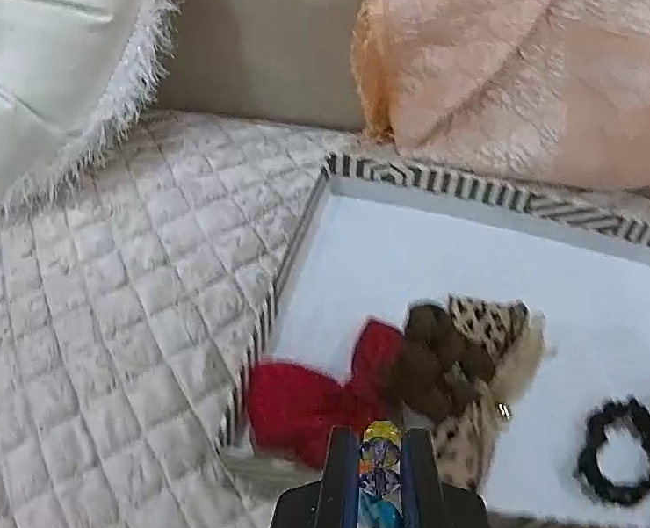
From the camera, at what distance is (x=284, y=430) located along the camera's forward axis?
0.820 feet

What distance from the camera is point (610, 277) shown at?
1.169 ft

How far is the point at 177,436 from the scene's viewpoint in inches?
11.00

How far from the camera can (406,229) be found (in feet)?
1.248

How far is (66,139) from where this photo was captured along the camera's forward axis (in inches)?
14.49

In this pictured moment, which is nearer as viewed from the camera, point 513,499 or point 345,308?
point 513,499

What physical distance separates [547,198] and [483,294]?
0.087 m

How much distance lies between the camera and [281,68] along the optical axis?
48.0 cm

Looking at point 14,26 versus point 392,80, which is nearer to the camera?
point 14,26

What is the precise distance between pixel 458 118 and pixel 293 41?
16.1cm

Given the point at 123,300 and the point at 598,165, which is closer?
the point at 123,300

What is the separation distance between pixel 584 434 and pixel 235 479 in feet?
0.647

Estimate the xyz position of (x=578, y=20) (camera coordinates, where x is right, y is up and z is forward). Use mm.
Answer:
(190, 194, 358)

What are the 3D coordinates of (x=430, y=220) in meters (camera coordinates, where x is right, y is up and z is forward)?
(0.076, 0.032, 0.387)

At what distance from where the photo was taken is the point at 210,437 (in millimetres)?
280

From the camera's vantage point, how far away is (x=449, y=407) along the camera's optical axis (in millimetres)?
265

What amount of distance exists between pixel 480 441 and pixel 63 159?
349mm
